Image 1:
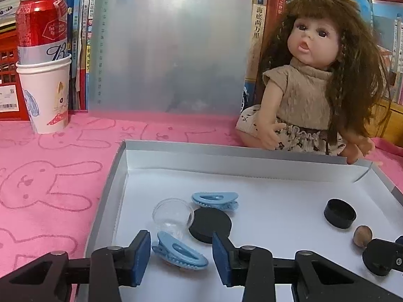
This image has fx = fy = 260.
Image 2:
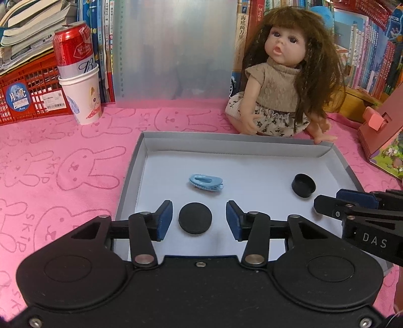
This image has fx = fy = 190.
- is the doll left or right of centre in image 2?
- right
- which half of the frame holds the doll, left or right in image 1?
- right
